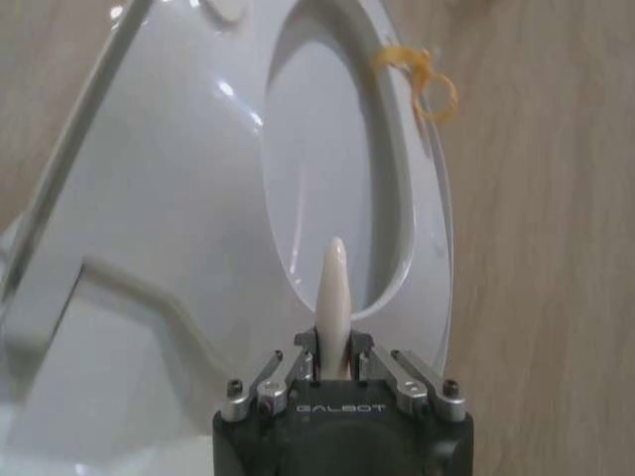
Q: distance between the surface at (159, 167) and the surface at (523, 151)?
762 mm
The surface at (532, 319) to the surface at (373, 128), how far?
416 mm
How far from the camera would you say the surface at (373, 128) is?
427 mm
